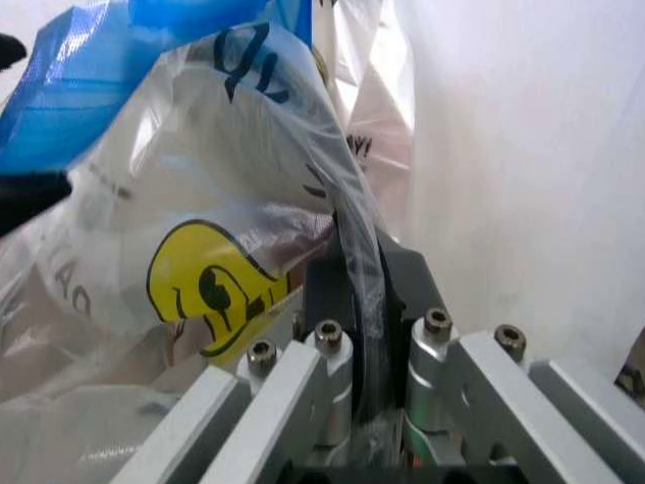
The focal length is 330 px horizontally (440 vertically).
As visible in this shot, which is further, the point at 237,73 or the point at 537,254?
the point at 537,254

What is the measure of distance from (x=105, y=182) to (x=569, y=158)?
0.461 metres

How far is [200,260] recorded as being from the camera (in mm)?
140

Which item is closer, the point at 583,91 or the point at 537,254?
the point at 583,91

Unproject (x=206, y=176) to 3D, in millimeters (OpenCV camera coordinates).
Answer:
(-49, -21, 139)

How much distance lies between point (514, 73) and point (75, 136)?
1.358 ft

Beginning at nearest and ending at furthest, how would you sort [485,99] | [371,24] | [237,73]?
[237,73]
[371,24]
[485,99]

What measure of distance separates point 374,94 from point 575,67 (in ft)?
0.709

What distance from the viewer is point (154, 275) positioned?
5.66 inches

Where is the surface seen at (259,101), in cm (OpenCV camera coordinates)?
(-2.3, -3.8, 12.1)

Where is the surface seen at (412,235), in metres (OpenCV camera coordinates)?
(0.127, -0.007, 0.471)

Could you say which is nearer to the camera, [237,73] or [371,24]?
[237,73]

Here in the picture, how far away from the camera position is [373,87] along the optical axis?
1.207ft

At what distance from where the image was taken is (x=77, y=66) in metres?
0.107

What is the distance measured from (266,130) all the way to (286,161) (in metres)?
0.011

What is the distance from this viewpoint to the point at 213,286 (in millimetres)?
140

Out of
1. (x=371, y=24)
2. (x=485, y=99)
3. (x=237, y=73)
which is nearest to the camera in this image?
(x=237, y=73)

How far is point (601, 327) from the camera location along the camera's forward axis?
1.494ft

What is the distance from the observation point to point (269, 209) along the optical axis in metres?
0.134

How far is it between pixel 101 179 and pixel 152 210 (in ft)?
0.112

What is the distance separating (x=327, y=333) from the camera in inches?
3.48

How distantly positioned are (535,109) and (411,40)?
15.4 cm

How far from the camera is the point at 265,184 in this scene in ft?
0.432
